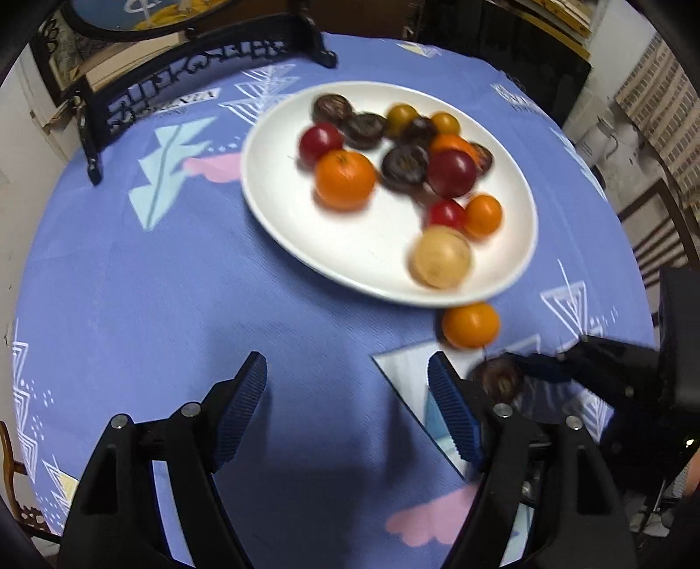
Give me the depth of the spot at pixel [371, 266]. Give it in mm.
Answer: About 179 millimeters.
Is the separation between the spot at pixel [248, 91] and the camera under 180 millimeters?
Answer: no
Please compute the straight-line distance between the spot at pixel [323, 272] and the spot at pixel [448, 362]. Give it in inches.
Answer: 3.1 inches
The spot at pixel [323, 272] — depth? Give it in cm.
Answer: The camera is 14.4 centimeters from the spot at pixel [323, 272].
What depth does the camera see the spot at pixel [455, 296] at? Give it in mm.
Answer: It's roughly 148 millimeters from the lens.
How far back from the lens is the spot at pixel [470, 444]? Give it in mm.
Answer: I'd say 67 millimeters.
